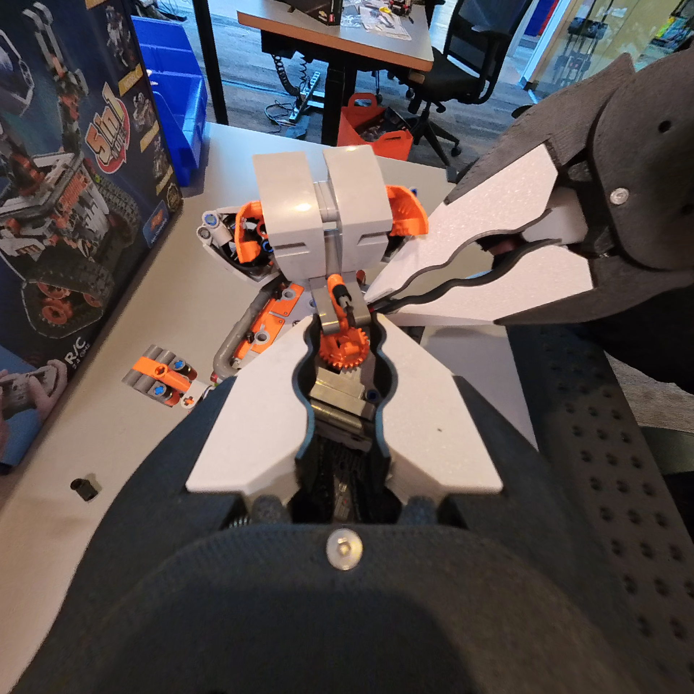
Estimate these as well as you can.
### Distance between the spot at pixel 145,157 and the spot at pixel 645,391 please
a: 2710 millimeters
b: 1327 millimeters
c: 1896 millimeters
d: 3874 millimeters
c

### Where along the depth axis is the spot at pixel 674,353, counting from the camera?
a: 2142 millimeters
b: 272 millimeters
c: 542 millimeters
d: 1077 millimeters
b

### Kindly provide the distance between the spot at pixel 406,111 and the spot at pixel 55,445.
a: 2978 millimeters
b: 1451 millimeters
a

